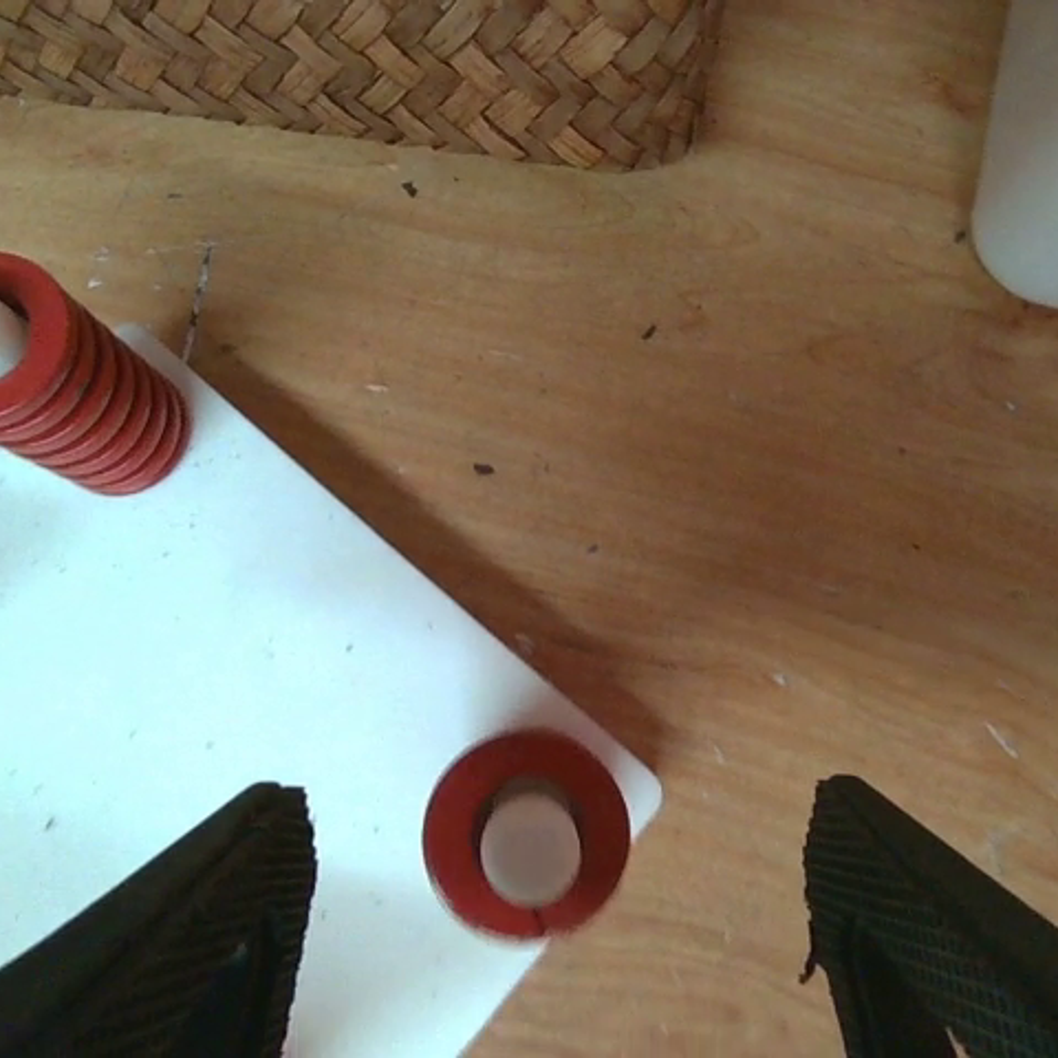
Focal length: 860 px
Prompt: What's the depth of the white plate in this frame?
Response: 17.6cm

Prompt: how wide the large spring is?
Response: 3.0cm

